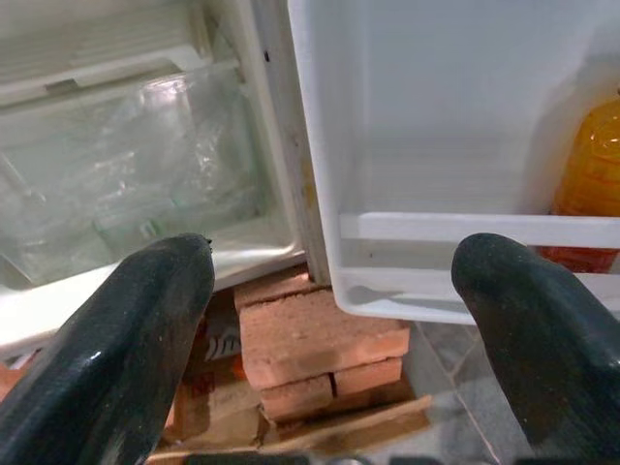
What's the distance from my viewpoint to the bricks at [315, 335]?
48.6 cm
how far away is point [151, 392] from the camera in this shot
6.7 cm
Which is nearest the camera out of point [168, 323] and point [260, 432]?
point [168, 323]
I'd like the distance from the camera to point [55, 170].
44.9 cm
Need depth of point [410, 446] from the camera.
56.2 cm
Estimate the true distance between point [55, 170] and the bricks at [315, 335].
35.9 cm
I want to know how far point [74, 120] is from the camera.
41.7 cm
